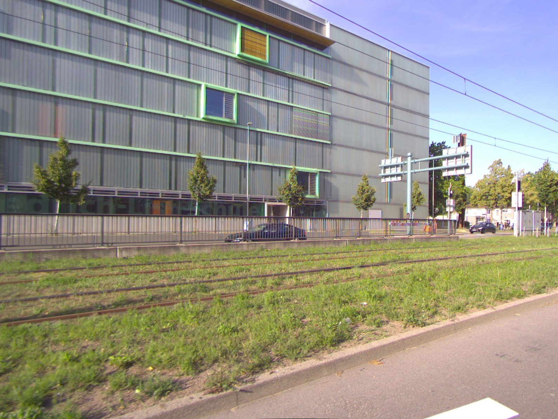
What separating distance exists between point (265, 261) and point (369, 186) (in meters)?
33.7

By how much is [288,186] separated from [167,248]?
942 inches

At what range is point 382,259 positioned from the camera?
1080cm

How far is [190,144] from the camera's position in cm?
3530

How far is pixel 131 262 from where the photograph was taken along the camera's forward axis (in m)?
9.69

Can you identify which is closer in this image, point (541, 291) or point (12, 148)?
point (541, 291)

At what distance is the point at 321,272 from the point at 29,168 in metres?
29.4

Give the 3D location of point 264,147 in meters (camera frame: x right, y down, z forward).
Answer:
(-1.64, -6.89, 39.84)

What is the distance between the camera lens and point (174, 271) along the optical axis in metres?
8.12

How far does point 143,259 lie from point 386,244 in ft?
35.3

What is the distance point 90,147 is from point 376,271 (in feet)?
98.2

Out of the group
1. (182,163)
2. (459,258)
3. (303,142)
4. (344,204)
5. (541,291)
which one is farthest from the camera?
(344,204)

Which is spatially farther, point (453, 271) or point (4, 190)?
point (4, 190)

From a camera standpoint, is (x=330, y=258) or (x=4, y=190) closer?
(x=330, y=258)

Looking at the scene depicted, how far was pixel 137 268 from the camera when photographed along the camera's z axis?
885cm

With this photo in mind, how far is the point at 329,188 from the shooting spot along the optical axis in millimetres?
44864

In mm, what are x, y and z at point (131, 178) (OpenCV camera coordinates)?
(-13459, -2697, 32397)

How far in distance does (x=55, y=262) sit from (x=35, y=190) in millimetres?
23637

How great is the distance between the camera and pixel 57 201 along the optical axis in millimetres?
25234

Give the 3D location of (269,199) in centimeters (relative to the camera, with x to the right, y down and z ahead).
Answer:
(-108, -112, 4003)

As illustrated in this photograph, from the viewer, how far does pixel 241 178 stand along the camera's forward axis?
38279mm

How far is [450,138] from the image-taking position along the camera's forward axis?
95.5 feet

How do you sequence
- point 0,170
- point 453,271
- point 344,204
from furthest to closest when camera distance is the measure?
point 344,204
point 0,170
point 453,271
